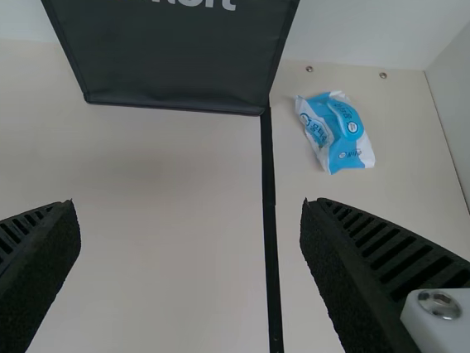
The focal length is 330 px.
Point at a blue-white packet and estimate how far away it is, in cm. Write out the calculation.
Pixel: (335, 131)
Endpoints: (310, 142), (360, 120)
Apparent span = √((360 - 310)² + (142 - 120)²) = 55 px
Actual span ≈ 8.0 cm
Depth = focal length · actual span / apparent span = 330 · 8.0 / 55 = 48.0 cm
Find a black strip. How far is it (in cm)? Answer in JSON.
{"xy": [270, 229], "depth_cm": 45.5}
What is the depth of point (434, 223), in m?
0.48
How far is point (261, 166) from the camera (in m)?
0.50
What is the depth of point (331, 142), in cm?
46.6
